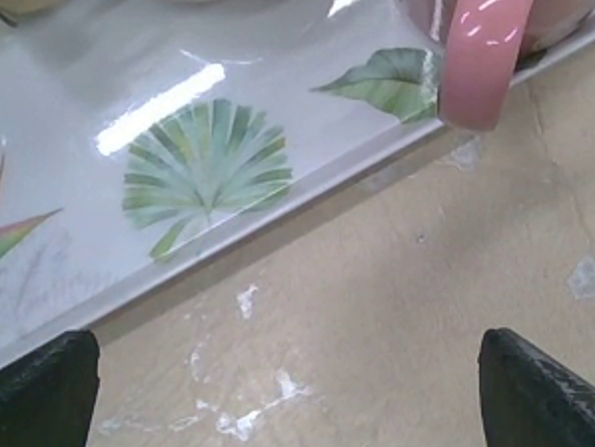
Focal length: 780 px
I'd like to know the distance between point 332,404 and point 148,78. Answer in mm. Format: JSON
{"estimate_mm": 152}
How far back from the lens is point 42,166? Answer in mm. Format: JSON
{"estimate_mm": 328}
Which would the camera see as farther away: point 292,88 or point 542,368? Format: JSON
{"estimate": "point 292,88"}
Checking: how far is point 200,416 from point 104,254? Answer in mm. Format: JSON
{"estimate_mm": 76}
